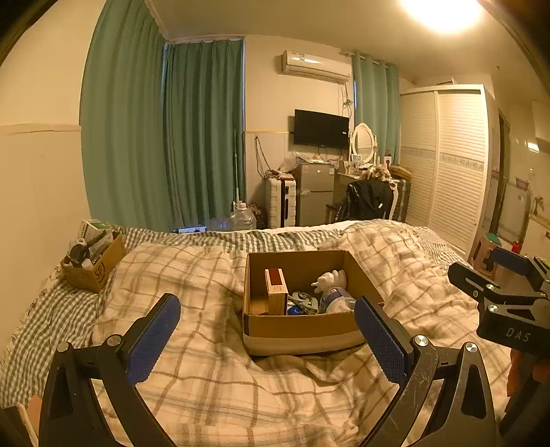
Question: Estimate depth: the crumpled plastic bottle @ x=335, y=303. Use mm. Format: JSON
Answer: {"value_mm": 322}

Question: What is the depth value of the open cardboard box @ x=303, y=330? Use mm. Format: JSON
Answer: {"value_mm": 272}

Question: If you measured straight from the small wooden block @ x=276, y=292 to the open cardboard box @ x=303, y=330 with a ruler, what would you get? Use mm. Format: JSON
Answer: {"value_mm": 71}

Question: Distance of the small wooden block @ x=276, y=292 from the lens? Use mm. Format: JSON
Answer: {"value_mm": 311}

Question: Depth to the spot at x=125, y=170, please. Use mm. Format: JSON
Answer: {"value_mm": 1164}

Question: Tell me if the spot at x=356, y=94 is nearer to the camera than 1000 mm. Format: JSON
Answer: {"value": false}

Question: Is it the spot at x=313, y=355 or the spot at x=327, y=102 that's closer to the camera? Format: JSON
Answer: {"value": "spot at x=313, y=355"}

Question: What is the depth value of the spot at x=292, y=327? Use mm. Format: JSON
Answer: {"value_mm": 269}

